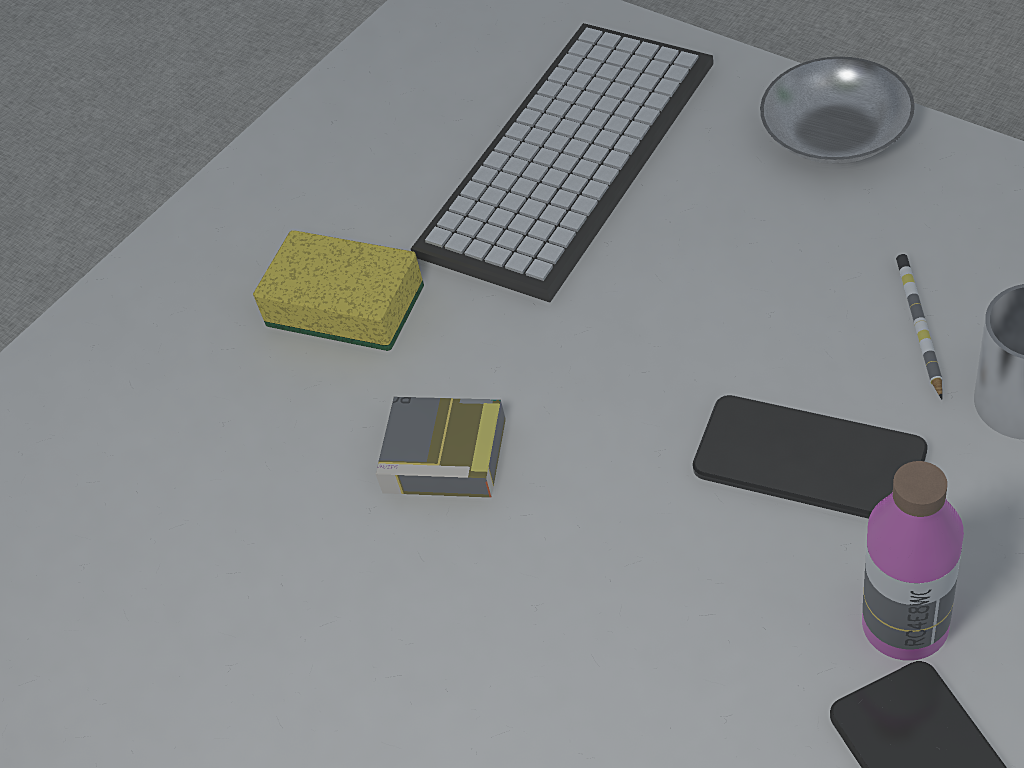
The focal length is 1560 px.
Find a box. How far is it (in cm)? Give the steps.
Pixel: (441, 447)
Edges: (382, 444), (499, 448)
Size in the image = √((499 − 382)² + (448 − 444)²) = 117 px
Physical size ≈ 8.6 cm
Distance from the camera = focal length × physical size / size in the image = 1560 × 8.6 / 117 = 114.7 cm
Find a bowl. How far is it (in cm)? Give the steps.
Pixel: (837, 109)
Edges: (761, 115), (913, 104)
Size in the image = √((913 − 761)² + (115 − 104)²) = 152 px
Physical size ≈ 12.3 cm
Distance from the camera = focal length × physical size / size in the image = 1560 × 12.3 / 152 = 126.2 cm
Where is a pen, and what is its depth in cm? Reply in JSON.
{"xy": [920, 323], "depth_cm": 115.8}
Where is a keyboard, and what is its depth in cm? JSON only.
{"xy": [563, 161], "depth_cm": 130.7}
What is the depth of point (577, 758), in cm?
99.3
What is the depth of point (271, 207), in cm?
134.8
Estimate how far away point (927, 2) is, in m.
2.398
